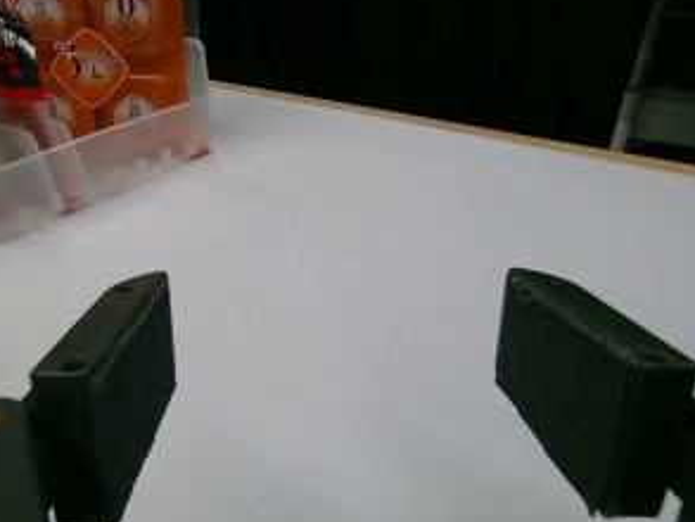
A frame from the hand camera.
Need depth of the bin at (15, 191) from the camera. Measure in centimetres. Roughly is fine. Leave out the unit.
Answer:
33
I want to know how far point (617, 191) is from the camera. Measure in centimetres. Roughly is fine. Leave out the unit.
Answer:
38
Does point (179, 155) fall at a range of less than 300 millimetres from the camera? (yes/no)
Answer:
no
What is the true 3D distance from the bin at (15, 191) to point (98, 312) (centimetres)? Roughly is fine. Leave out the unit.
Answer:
31
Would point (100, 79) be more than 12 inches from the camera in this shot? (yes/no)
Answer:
yes
